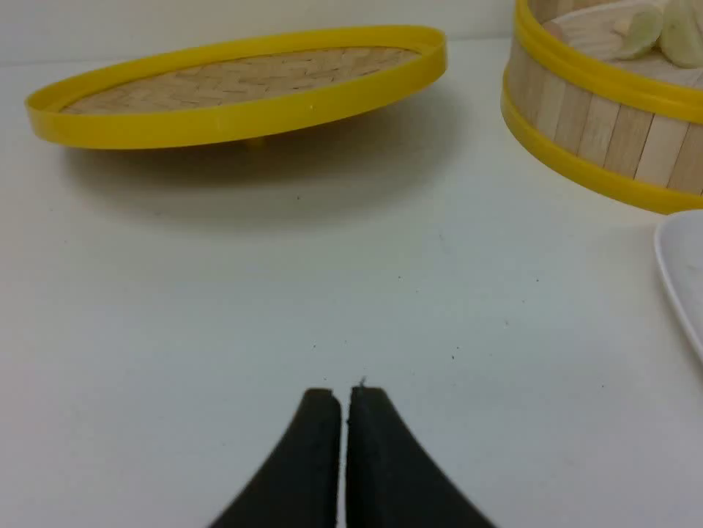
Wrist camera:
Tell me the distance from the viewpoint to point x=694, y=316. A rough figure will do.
12in
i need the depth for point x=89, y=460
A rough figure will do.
10in
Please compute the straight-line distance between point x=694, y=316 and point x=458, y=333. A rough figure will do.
4in
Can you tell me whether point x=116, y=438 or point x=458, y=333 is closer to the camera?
Point x=116, y=438
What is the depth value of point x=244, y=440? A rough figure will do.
10in
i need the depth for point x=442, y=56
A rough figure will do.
14in
